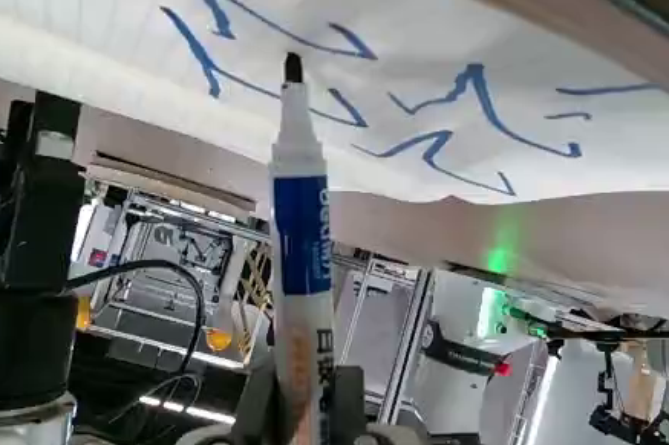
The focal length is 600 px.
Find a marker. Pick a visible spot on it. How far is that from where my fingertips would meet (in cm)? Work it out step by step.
Where the fingertips would meet: pixel (310, 390), depth ~ 15.6 cm
Marker: pixel (299, 173), depth ~ 13.0 cm
Ahead = object depth - fingertip depth = 13.0 - 15.6 = -2.6 cm
Right of the fingertips ~ -0.1 cm
Down from the fingertips ~ -5.7 cm
Total distance = sqrt(ahead**2 + right**2 + down**2) = sqrt((-2.6)**2 + (-0.1)**2 + (-5.7)**2) = 6.3 cm
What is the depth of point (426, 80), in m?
0.134
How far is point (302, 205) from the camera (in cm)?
12.9
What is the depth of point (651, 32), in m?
0.090
